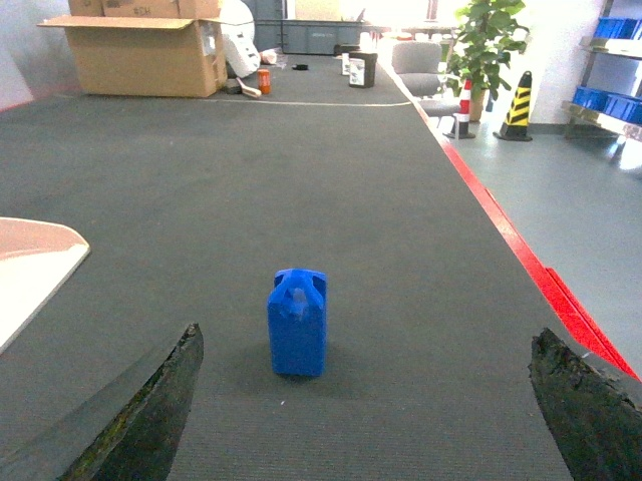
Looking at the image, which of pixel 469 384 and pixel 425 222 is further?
pixel 425 222

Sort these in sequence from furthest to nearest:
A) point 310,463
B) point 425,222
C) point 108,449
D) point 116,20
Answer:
point 116,20 → point 425,222 → point 310,463 → point 108,449

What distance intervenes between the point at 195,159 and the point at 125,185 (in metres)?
0.175

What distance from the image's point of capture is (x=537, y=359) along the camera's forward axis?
0.097m

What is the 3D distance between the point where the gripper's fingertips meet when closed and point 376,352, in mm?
291

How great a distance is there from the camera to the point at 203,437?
30.4cm

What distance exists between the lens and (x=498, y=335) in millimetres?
404

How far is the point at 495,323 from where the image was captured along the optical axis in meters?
0.420

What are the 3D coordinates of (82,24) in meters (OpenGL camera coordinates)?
(-0.766, 0.703, -1.257)

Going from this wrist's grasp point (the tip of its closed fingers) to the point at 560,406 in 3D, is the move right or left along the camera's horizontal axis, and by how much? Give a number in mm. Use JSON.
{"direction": "right", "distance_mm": 42}

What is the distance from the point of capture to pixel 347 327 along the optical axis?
1.343 feet

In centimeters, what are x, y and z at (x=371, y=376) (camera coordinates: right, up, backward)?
(3.9, -11.3, -35.5)

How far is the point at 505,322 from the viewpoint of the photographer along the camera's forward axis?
1.385ft

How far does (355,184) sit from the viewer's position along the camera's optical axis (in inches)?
30.09

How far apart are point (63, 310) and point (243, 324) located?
7.85 inches

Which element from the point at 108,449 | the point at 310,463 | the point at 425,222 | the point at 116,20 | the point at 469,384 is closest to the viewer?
the point at 108,449

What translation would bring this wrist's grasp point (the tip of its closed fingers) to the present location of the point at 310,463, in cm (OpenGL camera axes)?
(-2.1, -13.2, -18.6)

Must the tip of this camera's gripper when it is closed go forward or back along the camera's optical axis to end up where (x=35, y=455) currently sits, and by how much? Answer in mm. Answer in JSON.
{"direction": "back", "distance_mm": 41}

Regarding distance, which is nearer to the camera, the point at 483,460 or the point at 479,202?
the point at 483,460

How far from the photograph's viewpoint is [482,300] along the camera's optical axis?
455 mm

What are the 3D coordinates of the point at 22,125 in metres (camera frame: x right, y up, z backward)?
(-0.824, 0.332, -1.086)

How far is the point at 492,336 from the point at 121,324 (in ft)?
1.239

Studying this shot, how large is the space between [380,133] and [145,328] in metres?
0.829

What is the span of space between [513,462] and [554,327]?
0.179 meters

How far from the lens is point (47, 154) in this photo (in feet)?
2.873

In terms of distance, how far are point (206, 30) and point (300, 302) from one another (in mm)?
1396

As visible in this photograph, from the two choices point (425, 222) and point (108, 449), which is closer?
point (108, 449)
